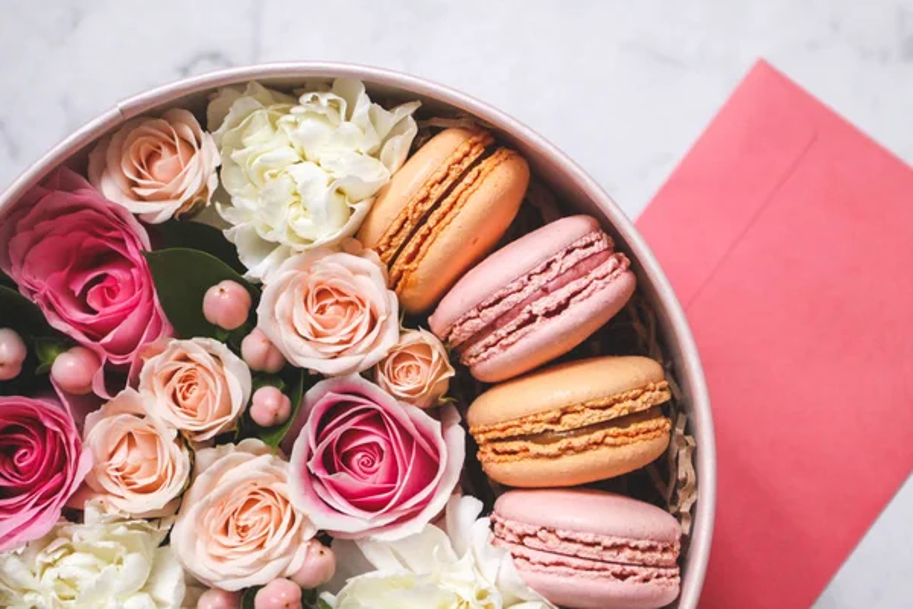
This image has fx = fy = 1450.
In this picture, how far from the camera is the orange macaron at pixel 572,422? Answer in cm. 32.6 cm
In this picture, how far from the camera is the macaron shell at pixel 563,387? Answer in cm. 32.8 cm
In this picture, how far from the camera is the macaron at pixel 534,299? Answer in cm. 32.9 cm
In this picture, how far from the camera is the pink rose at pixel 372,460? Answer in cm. 33.0 cm
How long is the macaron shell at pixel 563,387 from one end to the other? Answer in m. 0.045 m
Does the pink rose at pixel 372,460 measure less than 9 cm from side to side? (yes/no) yes
